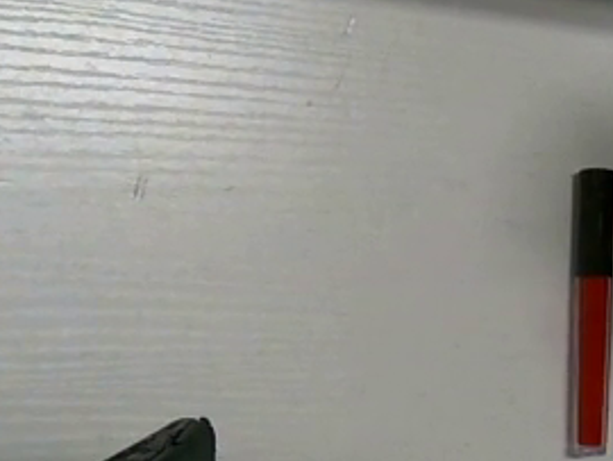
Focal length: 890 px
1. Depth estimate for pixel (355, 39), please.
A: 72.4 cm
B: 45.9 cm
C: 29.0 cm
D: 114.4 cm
C
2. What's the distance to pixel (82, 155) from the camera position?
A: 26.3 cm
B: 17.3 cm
A
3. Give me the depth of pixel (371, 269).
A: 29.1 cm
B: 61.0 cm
A
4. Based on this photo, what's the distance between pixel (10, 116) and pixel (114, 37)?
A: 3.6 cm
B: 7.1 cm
A
